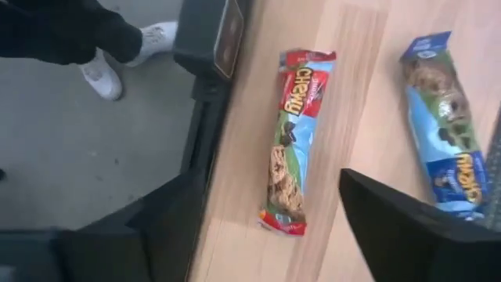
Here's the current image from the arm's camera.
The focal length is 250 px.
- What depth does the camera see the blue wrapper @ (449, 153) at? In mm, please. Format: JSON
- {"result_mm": 168}
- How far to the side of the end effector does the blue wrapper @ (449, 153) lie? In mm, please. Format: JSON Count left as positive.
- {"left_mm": -123}
